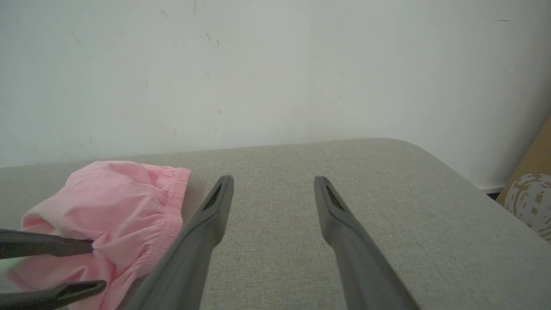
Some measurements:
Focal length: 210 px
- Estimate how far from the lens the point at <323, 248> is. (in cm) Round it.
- It's roughly 22 centimeters from the lens.
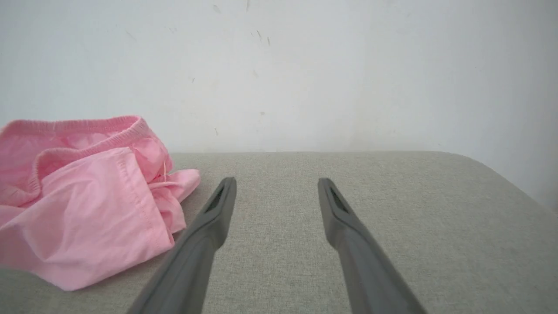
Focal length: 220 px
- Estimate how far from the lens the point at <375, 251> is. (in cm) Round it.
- It's roughly 7 centimeters from the lens.
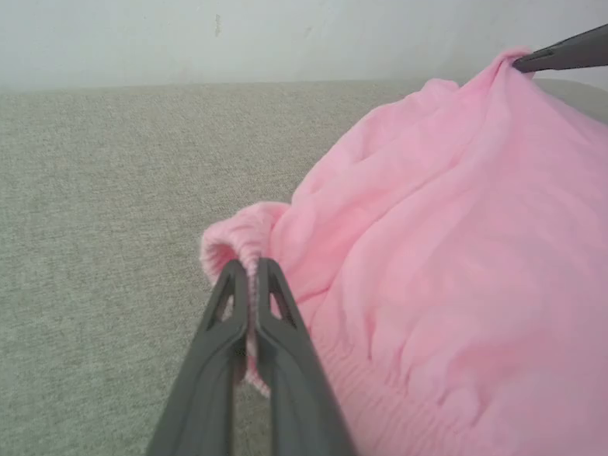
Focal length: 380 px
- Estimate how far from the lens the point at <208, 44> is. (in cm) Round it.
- It's roughly 40 centimeters from the lens.
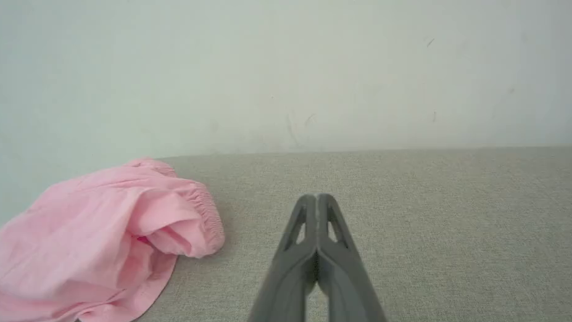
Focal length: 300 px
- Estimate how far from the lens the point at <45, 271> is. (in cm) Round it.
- It's roughly 24 centimeters from the lens.
